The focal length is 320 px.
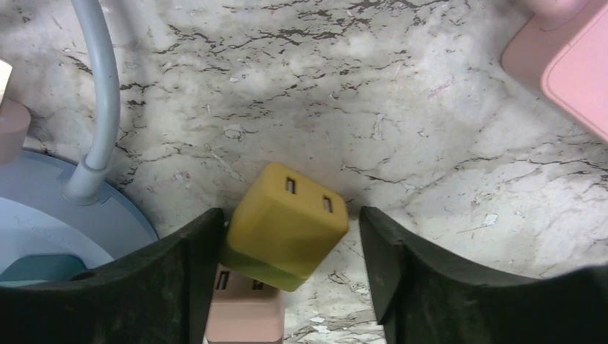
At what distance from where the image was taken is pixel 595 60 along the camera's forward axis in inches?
3.45

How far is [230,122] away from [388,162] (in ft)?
0.226

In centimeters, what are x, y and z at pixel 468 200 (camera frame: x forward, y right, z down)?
(14.9, 7.9, 1.4)

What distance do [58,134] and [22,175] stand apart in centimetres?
2.0

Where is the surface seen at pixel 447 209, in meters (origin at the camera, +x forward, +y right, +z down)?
(0.151, 0.069, 0.018)

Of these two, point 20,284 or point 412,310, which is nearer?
point 412,310

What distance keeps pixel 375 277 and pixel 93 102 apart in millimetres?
128

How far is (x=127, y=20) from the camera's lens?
0.107 metres

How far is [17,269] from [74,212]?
29 millimetres

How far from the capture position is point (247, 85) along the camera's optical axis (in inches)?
4.70

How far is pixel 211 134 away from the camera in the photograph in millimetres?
130

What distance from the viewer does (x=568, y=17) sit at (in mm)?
88

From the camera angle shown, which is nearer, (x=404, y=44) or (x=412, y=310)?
(x=412, y=310)

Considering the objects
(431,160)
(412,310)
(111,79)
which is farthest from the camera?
(431,160)

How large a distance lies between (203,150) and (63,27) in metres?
0.062

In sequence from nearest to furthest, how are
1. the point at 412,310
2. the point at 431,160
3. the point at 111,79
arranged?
the point at 412,310, the point at 111,79, the point at 431,160

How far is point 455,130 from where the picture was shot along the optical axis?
12.9 cm

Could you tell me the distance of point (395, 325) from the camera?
0.095 meters

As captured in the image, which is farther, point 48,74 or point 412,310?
point 48,74

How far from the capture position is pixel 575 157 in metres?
0.136

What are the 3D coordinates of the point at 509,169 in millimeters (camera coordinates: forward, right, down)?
(140, 92, -1)

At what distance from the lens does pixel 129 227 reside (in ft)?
0.452

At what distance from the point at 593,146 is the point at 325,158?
0.116m
